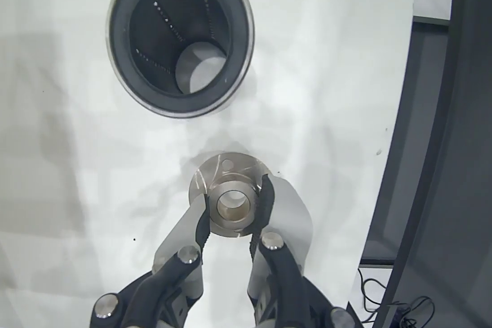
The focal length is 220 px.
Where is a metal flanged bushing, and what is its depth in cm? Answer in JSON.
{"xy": [180, 28], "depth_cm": 10.1}
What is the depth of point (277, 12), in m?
0.119
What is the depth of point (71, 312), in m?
0.223
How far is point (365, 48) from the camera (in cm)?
12.3
